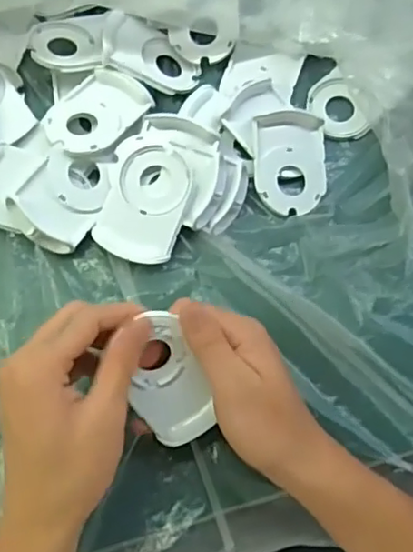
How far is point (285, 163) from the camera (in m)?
0.431
